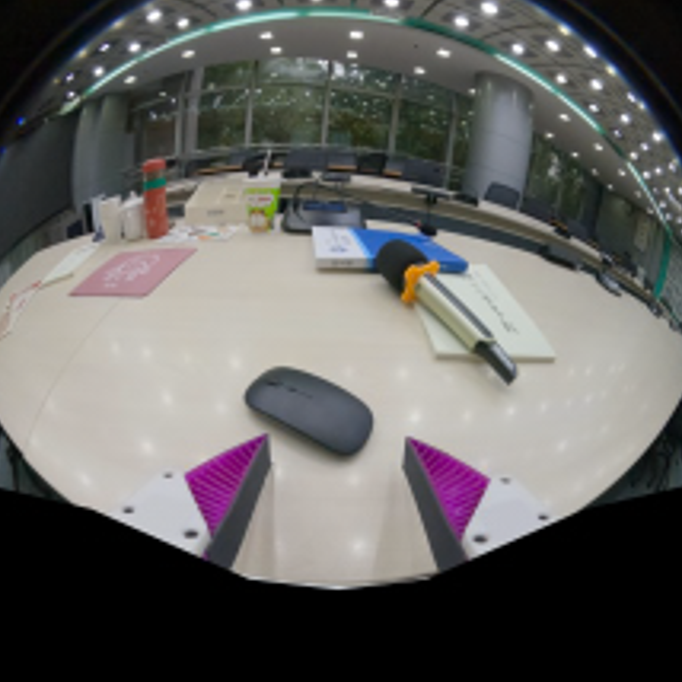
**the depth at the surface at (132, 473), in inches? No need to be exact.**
The depth is 6 inches.

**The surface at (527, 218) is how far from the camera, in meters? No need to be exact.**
2.05 meters.

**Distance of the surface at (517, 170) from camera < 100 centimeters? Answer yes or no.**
no

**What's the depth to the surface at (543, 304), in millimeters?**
Depth: 485 millimeters.

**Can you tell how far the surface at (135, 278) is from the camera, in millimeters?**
It's about 403 millimeters away.

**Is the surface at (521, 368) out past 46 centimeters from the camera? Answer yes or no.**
no

